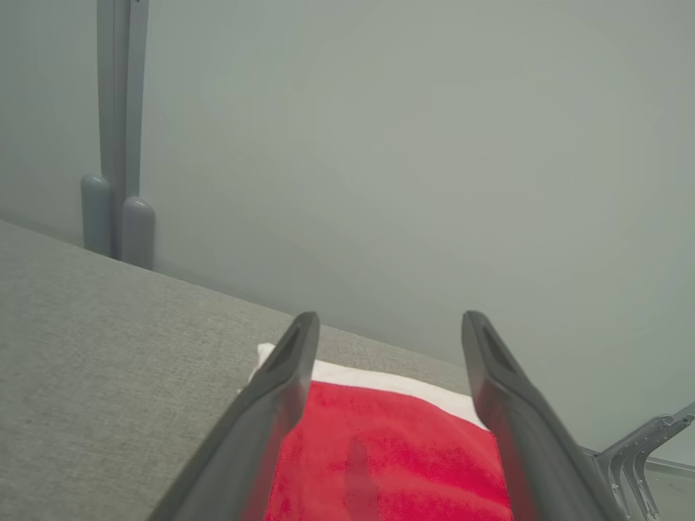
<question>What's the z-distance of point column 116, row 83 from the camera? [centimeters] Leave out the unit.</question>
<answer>47</answer>
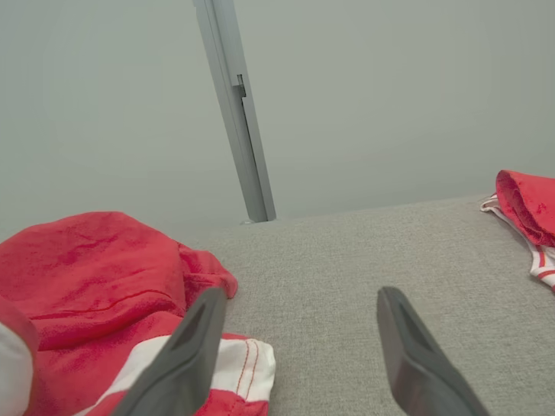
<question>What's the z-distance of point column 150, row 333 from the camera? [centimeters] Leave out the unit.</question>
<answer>19</answer>
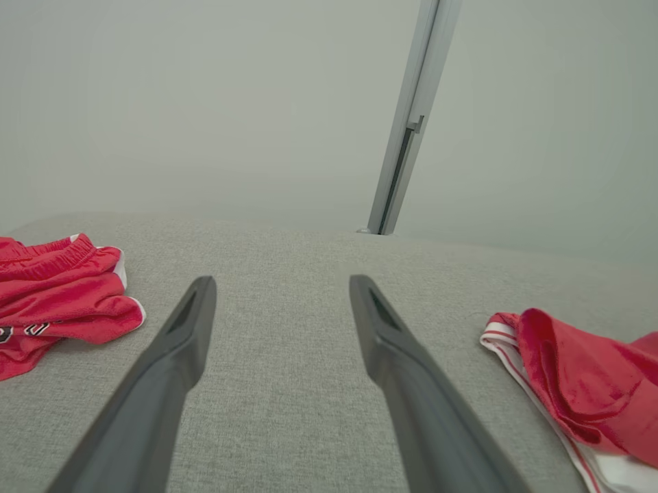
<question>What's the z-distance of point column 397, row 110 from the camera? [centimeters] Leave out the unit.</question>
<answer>72</answer>
